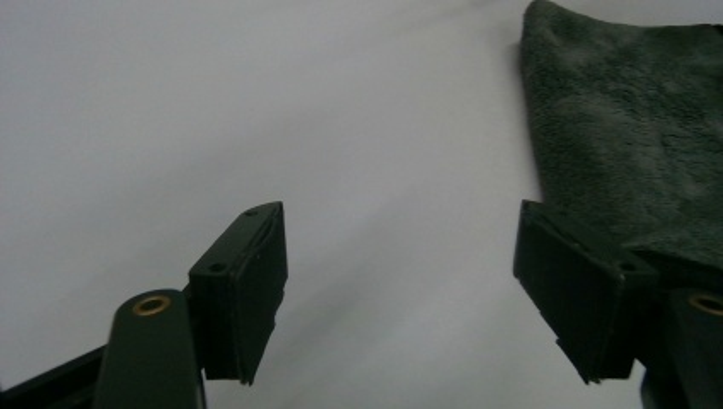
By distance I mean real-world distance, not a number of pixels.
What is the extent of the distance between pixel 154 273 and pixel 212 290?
0.093 m

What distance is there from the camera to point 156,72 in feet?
0.660

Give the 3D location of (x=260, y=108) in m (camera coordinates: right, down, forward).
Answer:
(-0.055, -0.052, 0.197)

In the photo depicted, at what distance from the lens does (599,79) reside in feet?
0.746

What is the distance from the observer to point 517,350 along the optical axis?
0.482 feet

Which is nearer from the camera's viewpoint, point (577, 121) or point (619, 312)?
point (619, 312)

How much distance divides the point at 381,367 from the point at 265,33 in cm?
20.4

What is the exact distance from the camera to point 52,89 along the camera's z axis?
185mm

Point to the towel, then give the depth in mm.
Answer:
(631, 137), 207 mm

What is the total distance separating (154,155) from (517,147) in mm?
188

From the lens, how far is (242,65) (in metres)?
0.213

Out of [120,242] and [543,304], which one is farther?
[120,242]

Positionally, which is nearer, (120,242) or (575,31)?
(120,242)

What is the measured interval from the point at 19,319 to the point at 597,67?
314mm

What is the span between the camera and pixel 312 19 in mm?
246

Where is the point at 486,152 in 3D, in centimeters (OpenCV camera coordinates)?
(6.8, -2.9, 20.2)

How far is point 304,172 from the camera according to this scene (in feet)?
0.586

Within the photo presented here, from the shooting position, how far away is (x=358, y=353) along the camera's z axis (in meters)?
0.138
